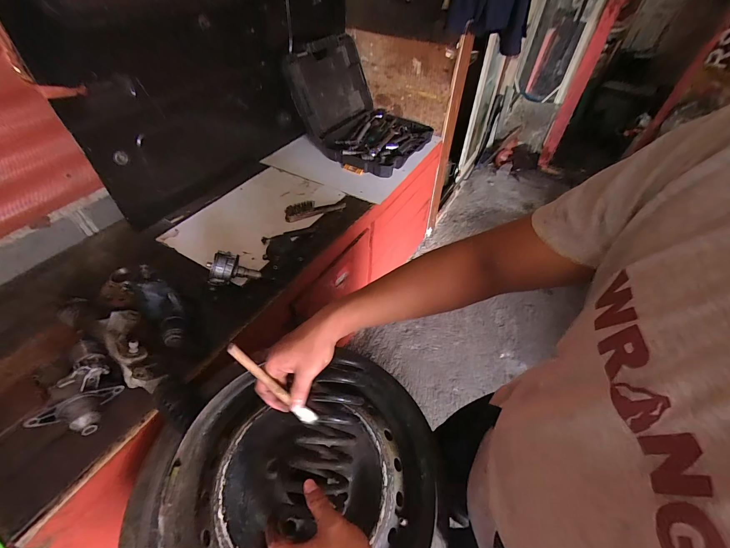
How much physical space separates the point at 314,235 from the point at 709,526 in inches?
37.27

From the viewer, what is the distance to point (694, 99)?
1723 millimetres

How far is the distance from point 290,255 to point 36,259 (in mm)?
682

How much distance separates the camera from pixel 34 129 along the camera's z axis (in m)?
0.763

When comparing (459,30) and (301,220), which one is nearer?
(301,220)

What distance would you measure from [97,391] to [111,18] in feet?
2.627

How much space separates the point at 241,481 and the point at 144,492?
242 mm

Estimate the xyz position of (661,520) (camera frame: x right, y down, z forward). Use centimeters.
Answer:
(16.1, 13.4, 17.1)

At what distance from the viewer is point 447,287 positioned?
1.304 feet

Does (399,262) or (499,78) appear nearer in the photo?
(399,262)

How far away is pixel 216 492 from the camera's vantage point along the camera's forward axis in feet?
1.425

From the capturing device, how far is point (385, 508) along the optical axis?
0.451 m

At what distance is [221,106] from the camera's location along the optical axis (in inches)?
43.59

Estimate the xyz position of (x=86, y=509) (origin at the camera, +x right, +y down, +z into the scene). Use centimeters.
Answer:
(-52.2, 44.1, 59.1)

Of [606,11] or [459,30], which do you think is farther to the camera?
[606,11]

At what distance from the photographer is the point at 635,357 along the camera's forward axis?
20.0 cm

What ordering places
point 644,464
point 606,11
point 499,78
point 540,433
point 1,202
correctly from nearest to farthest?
1. point 644,464
2. point 540,433
3. point 1,202
4. point 606,11
5. point 499,78

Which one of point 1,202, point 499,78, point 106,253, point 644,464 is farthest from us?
point 499,78

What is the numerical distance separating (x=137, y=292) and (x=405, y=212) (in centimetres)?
111.6

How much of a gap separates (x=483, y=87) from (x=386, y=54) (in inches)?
36.90

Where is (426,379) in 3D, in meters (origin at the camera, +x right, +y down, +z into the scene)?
(0.272, 0.466, 1.395)

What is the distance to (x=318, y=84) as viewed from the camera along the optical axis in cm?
128.3

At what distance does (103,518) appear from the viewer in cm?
61.5
